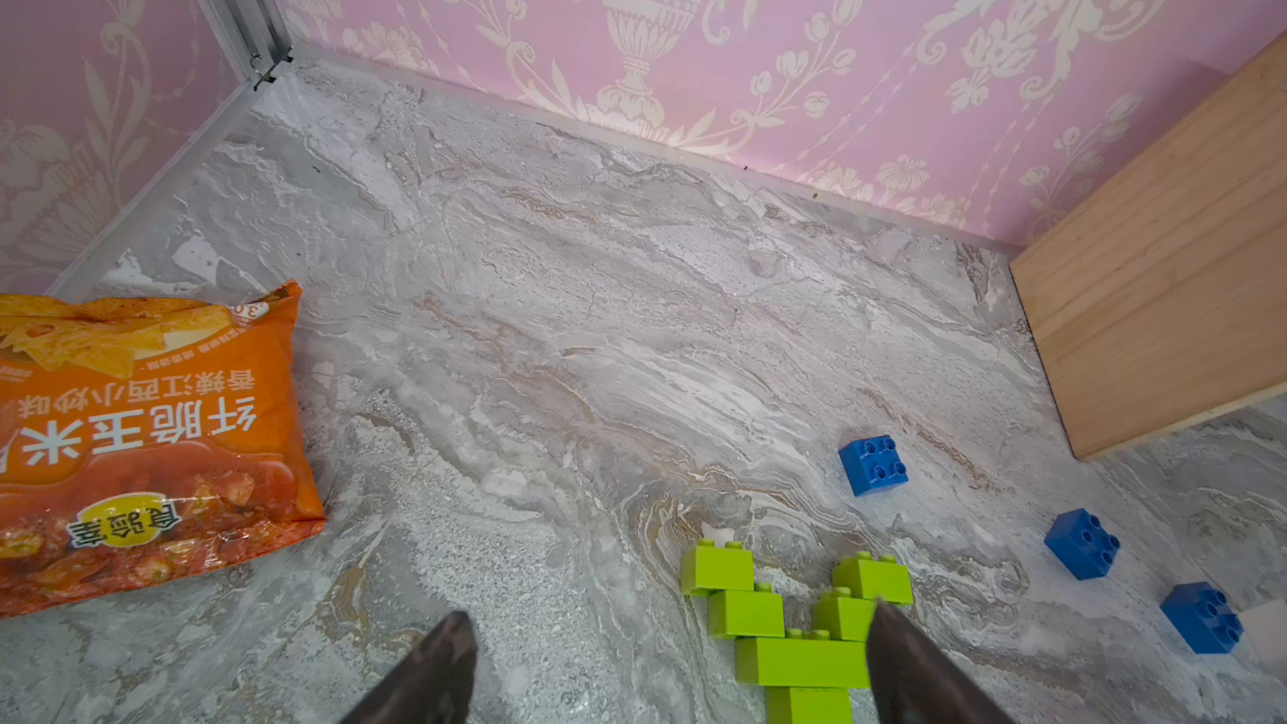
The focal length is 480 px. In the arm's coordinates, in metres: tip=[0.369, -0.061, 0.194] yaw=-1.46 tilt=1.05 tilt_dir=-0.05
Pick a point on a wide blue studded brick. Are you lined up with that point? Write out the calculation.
Wide blue studded brick: pixel (1197, 609)
Where the gripper would land if lowered straight down: (581, 659)
Gap right in the picture ≈ 0.415 m
Gap up in the picture ≈ 0.027 m
Picture right, in the arm's axes = (cos(yaw), sin(yaw)) = (cos(-1.46), sin(-1.46)) = (0.111, -0.994)
Picture up, in the arm's axes = (-sin(yaw), cos(yaw)) = (0.994, 0.111)
Move = gap right × picture right + gap up × picture up = 0.415 × (0.111, -0.994) + 0.027 × (0.994, 0.111) = (0.073, -0.410) m
New position = tip + move = (0.369, -0.061) + (0.073, -0.410) = (0.442, -0.471) m
Distance to move = √(0.073² + (-0.410)²) = 0.416 m
Lined up (within 0.02 m)? 0.416 ≥ 0.02, so no
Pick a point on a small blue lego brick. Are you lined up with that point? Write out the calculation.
Small blue lego brick: pixel (1079, 541)
Where the gripper would land if lowered straight down: (581, 659)
Gap right in the picture ≈ 0.330 m
Gap up in the picture ≈ 0.065 m
Picture right, in the arm's axes = (cos(yaw), sin(yaw)) = (cos(-1.46), sin(-1.46)) = (0.111, -0.994)
Picture up, in the arm's axes = (-sin(yaw), cos(yaw)) = (0.994, 0.111)
Move = gap right × picture right + gap up × picture up = 0.330 × (0.111, -0.994) + 0.065 × (0.994, 0.111) = (0.101, -0.321) m
New position = tip + move = (0.369, -0.061) + (0.101, -0.321) = (0.470, -0.382) m
Distance to move = √(0.101² + (-0.321)²) = 0.337 m
Lined up (within 0.02 m)? 0.337 ≥ 0.02, so no
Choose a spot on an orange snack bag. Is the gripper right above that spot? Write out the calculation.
Orange snack bag: pixel (155, 482)
Where the gripper would land if lowered straight down: (581, 659)
Gap right in the picture ≈ -0.191 m
Gap up in the picture ≈ 0.058 m
Picture right, in the arm's axes = (cos(yaw), sin(yaw)) = (cos(-1.46), sin(-1.46)) = (0.111, -0.994)
Picture up, in the arm's axes = (-sin(yaw), cos(yaw)) = (0.994, 0.111)
Move = gap right × picture right + gap up × picture up = -0.191 × (0.111, -0.994) + 0.058 × (0.994, 0.111) = (0.036, 0.196) m
New position = tip + move = (0.369, -0.061) + (0.036, 0.196) = (0.405, 0.135) m
Distance to move = √(0.036² + 0.196²) = 0.199 m
Lined up (within 0.02 m)? 0.199 ≥ 0.02, so no
